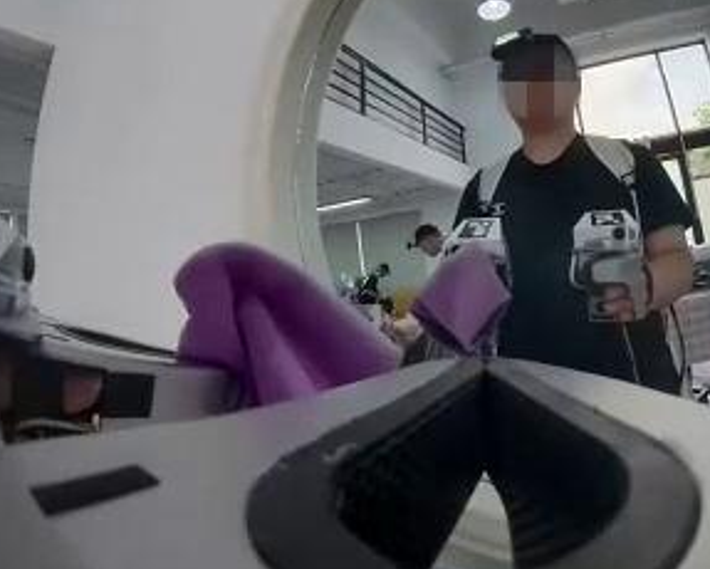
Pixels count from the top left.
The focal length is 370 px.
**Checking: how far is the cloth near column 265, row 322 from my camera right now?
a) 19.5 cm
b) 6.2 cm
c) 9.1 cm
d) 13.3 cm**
a

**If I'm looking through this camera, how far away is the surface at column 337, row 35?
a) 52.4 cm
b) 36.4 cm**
b

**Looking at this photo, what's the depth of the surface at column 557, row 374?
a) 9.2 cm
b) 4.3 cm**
a

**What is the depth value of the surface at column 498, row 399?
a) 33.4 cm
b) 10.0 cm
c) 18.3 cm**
b

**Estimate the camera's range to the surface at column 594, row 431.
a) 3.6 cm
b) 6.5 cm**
b

